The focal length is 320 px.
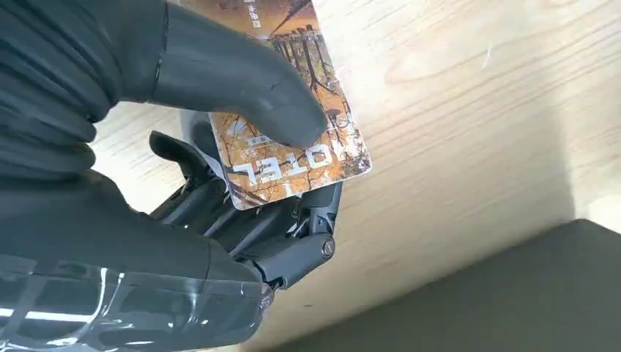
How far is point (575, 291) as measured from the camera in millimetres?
216

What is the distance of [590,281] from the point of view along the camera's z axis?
217 millimetres
